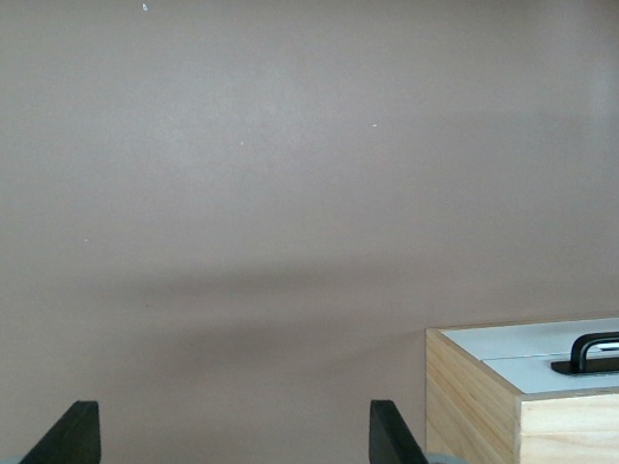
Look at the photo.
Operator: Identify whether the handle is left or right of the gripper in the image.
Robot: Right
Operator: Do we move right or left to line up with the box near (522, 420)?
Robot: Right
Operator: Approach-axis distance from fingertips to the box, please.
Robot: 21.8 centimetres
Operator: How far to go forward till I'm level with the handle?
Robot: 26.3 centimetres
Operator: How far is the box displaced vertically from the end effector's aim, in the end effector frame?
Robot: 11.5 centimetres down
